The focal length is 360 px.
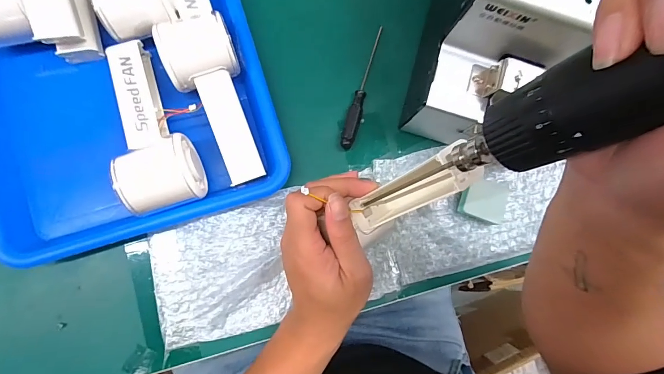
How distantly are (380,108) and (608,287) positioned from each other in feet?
0.800

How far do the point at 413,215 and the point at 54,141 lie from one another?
367mm

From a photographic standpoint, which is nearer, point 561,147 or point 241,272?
point 561,147

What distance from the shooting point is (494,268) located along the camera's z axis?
0.351 metres

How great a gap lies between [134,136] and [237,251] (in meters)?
0.133

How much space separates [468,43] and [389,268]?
0.209m

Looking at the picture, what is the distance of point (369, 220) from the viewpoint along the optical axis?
0.286 meters

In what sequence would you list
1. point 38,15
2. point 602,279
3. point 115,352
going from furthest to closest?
1. point 115,352
2. point 38,15
3. point 602,279

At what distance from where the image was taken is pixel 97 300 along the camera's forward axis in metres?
0.323

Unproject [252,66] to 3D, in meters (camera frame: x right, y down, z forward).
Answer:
(-0.074, -0.112, 0.332)

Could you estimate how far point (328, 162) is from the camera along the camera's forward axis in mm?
357

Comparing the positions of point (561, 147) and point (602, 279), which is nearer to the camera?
point (561, 147)

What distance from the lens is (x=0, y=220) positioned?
0.300 meters

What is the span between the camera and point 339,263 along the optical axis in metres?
0.266

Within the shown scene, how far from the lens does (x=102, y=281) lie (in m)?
0.325

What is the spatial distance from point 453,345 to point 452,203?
0.248m

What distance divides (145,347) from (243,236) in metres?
0.129

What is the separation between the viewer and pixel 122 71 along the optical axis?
1.030ft

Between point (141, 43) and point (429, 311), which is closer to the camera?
point (141, 43)

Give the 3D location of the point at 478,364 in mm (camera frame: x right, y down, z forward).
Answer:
(285, 346, 697)

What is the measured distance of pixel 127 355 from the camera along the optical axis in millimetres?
317

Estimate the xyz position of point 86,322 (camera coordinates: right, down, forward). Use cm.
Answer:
(-21.8, 12.1, 31.9)

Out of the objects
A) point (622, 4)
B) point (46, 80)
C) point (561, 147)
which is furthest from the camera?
point (46, 80)
